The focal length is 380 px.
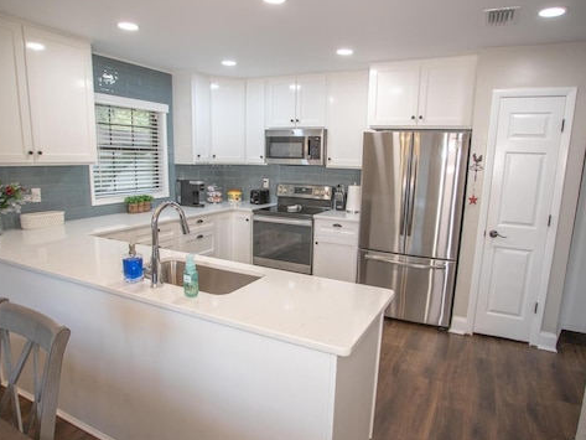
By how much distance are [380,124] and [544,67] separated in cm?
133

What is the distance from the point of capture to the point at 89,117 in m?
3.12

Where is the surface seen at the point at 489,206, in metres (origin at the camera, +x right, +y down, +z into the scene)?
(1.66, -0.11, 3.14)

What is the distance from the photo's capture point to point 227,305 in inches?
60.1

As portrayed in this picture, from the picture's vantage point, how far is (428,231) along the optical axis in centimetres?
333

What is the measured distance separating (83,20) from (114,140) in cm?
131

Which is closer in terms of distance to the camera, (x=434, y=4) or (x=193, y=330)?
(x=193, y=330)

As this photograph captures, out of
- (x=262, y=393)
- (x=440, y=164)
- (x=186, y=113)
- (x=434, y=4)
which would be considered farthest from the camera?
(x=186, y=113)

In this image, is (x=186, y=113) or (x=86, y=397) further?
(x=186, y=113)

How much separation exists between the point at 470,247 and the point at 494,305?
55cm

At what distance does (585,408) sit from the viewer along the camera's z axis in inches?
69.1

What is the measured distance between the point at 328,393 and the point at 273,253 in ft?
9.97

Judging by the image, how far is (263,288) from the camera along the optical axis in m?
1.74

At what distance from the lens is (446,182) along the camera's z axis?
321 centimetres

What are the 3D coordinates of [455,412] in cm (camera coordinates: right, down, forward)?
(100, 118, 226)

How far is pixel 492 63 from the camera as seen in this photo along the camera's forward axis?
302 centimetres

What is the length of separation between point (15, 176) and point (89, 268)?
157cm

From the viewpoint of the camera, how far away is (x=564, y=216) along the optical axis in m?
2.93

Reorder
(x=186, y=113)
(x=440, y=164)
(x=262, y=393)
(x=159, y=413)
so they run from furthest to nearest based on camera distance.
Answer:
(x=186, y=113) > (x=440, y=164) > (x=159, y=413) > (x=262, y=393)

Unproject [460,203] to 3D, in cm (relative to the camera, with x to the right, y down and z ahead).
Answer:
(143, -14, 320)

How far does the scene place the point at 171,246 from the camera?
11.9 feet

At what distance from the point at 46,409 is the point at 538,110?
3.49m

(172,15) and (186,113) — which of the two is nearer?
(172,15)
